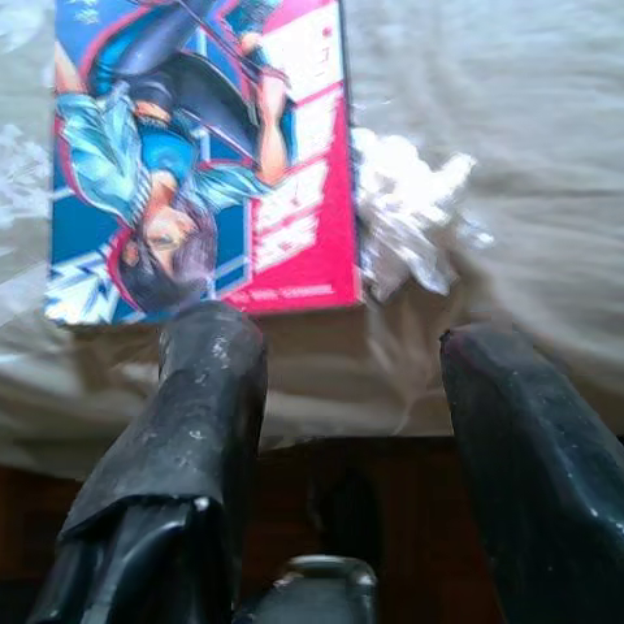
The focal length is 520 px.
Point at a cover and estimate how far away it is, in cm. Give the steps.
Position in the image: (203, 172)
Opposite edges: (55, 162), (349, 162)
Size in pixels = 349 − 55 = 294 px
Real size ≈ 13.5 cm
Distance from the camera = focal length × real size / size in pixels = 520 × 13.5 / 294 = 23.9 cm
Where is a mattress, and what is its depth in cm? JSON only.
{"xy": [603, 116], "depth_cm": 23.8}
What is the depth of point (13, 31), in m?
0.257
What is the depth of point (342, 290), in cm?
22.5
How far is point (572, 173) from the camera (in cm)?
23.5
